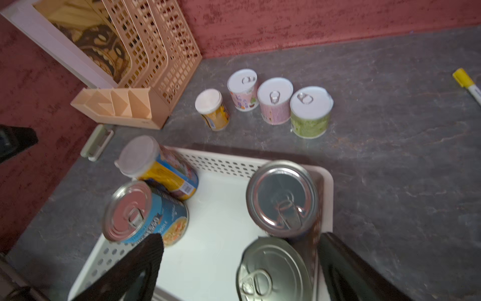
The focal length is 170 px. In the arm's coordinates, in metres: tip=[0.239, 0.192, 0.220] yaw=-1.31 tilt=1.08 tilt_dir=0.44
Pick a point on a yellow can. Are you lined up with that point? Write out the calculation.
Yellow can: at (147, 162)
Spot straight below the gripper: (268, 255)
Offset right in the image ≈ -0.164 m
Offset up in the image ≈ 0.110 m
Image right, in the arm's axes = (cos(yaw), sin(yaw)) = (cos(-1.31), sin(-1.31)) = (0.258, -0.966)
Image up, in the arm's axes = (-sin(yaw), cos(yaw)) = (0.966, 0.258)
Move = offset right × image right + offset up × image up = -0.164 × (0.258, -0.966) + 0.110 × (0.966, 0.258) = (0.064, 0.187) m
New position = tip + move = (0.239, 0.192) + (0.064, 0.187) = (0.303, 0.379) m
Length of the move = √(0.064² + 0.187²) = 0.198 m
Lined up (within 0.02 m)? 0.198 ≥ 0.02, so no
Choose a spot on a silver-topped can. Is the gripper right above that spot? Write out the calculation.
Silver-topped can: at (281, 196)
Spot straight below the gripper: (268, 255)
Offset right in the image ≈ 0.021 m
Offset up in the image ≈ 0.059 m
Image right, in the arm's axes = (cos(yaw), sin(yaw)) = (cos(-1.31), sin(-1.31)) = (0.258, -0.966)
Image up, in the arm's axes = (-sin(yaw), cos(yaw)) = (0.966, 0.258)
Move = offset right × image right + offset up × image up = 0.021 × (0.258, -0.966) + 0.059 × (0.966, 0.258) = (0.062, -0.005) m
New position = tip + move = (0.239, 0.192) + (0.062, -0.005) = (0.301, 0.187) m
Length of the move = √(0.062² + (-0.005)²) = 0.062 m
Lined up (within 0.02 m)? 0.062 ≥ 0.02, so no
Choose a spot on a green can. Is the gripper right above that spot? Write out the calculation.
Green can: at (311, 101)
Spot straight below the gripper: (268, 255)
Offset right in the image ≈ 0.095 m
Offset up in the image ≈ 0.237 m
Image right, in the arm's axes = (cos(yaw), sin(yaw)) = (cos(-1.31), sin(-1.31)) = (0.258, -0.966)
Image up, in the arm's axes = (-sin(yaw), cos(yaw)) = (0.966, 0.258)
Move = offset right × image right + offset up × image up = 0.095 × (0.258, -0.966) + 0.237 × (0.966, 0.258) = (0.253, -0.031) m
New position = tip + move = (0.239, 0.192) + (0.253, -0.031) = (0.492, 0.161) m
Length of the move = √(0.253² + (-0.031)²) = 0.255 m
Lined up (within 0.02 m)? 0.255 ≥ 0.02, so no
